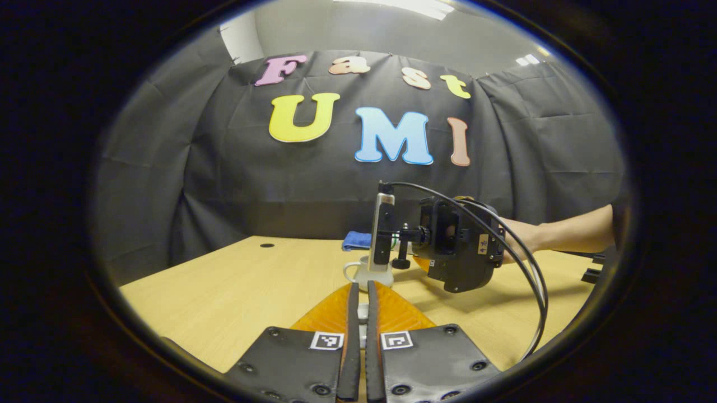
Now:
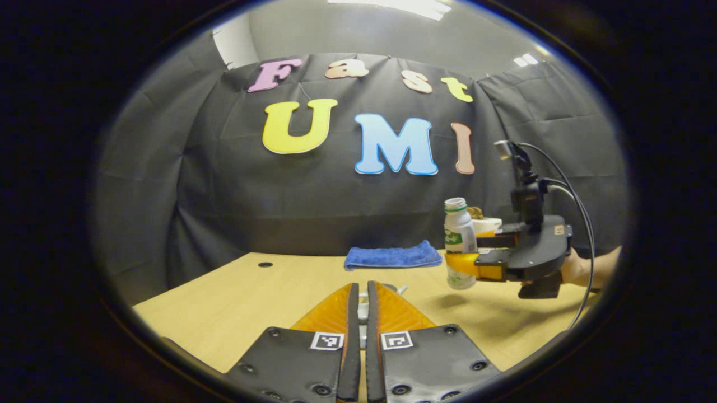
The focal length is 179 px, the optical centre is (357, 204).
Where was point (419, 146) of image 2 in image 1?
[416, 138]
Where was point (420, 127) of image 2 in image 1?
[418, 120]
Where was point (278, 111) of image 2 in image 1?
[284, 103]
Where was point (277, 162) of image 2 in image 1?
[282, 149]
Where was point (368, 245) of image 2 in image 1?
[365, 230]
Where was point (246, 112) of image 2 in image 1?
[253, 104]
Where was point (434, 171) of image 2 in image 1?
[430, 161]
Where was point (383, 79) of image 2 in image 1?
[384, 75]
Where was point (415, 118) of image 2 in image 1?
[413, 112]
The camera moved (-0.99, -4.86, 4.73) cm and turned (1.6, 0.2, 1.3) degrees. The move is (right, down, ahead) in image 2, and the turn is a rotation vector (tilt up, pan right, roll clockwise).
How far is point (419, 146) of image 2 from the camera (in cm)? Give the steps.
Match in image 1: (416, 138)
Lens distortion: too large to triangulate
Estimated depth: about 74.2 cm
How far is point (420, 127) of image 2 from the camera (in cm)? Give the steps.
Match in image 1: (418, 120)
Lens distortion: too large to triangulate
Estimated depth: about 74.8 cm
